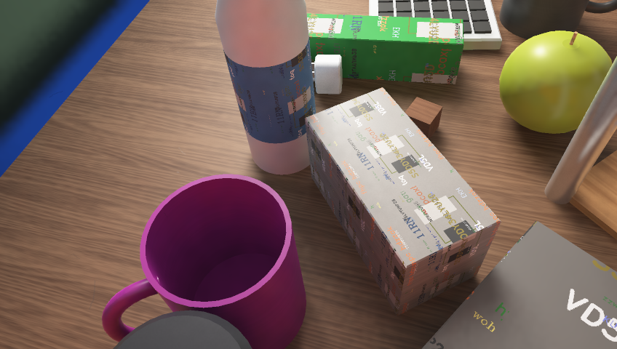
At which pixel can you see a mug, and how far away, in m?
(221, 260), 0.346 m

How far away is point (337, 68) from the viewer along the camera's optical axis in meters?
0.42

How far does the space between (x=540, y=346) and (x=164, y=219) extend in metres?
0.23

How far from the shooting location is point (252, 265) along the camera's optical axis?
344 millimetres

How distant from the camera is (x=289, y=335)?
0.991 feet

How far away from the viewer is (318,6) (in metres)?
0.55

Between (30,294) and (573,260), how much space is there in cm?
37.6

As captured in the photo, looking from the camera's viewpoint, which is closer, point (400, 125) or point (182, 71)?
point (400, 125)

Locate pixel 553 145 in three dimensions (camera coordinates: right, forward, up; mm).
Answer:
(205, 395, 24)

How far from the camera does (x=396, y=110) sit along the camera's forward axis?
334 mm

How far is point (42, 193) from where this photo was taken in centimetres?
40.7

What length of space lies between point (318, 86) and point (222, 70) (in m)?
0.11

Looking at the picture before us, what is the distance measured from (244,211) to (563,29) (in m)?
0.38

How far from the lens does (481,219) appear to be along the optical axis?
0.902ft

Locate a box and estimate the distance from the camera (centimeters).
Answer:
(398,199), 28.8 centimeters

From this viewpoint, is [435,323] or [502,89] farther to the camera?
[502,89]

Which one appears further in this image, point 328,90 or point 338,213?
point 328,90

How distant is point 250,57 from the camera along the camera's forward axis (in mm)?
303

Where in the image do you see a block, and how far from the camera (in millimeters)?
[425, 115], 394 millimeters

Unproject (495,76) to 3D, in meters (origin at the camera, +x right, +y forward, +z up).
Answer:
(0.179, 0.452, 0.094)
